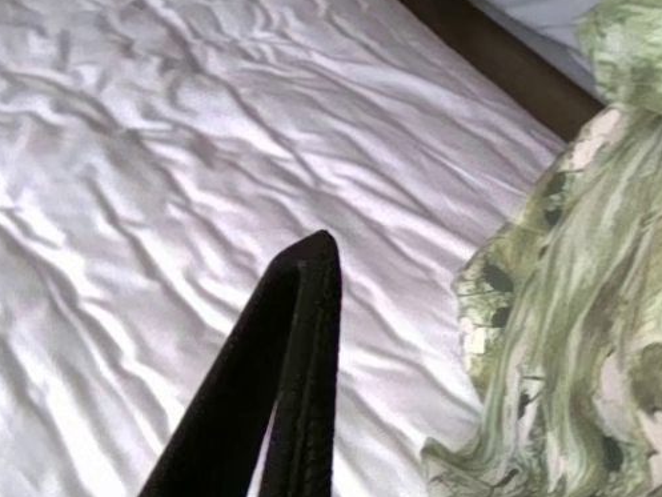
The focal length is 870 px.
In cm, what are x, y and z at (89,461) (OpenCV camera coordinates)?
(-14.4, 13.0, 53.5)

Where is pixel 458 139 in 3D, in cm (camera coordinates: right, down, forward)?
(13.4, -11.3, 88.3)

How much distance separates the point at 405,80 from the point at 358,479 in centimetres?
52.2

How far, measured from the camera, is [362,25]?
3.362ft

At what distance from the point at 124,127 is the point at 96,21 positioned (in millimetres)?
184

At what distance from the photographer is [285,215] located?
2.436 ft

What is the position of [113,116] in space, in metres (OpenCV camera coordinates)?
(-0.190, -0.117, 0.799)

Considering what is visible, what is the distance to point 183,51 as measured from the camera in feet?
2.973

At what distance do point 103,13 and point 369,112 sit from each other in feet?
0.962

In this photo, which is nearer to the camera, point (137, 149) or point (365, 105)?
point (137, 149)

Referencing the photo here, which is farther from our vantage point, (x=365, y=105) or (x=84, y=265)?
(x=365, y=105)

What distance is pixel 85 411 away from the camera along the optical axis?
56.1 centimetres

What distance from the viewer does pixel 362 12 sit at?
41.60 inches

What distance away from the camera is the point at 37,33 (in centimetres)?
87.9

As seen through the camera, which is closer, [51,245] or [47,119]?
[51,245]

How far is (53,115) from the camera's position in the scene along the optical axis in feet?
2.579

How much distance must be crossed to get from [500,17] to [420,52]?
32.11 inches

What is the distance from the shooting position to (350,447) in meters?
0.576

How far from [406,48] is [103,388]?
59.3cm

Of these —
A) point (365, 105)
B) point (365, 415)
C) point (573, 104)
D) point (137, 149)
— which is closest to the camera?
point (365, 415)

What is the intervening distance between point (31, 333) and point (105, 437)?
9.9 centimetres

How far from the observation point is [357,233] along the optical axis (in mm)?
746

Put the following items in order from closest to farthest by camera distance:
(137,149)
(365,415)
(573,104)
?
(365,415)
(137,149)
(573,104)
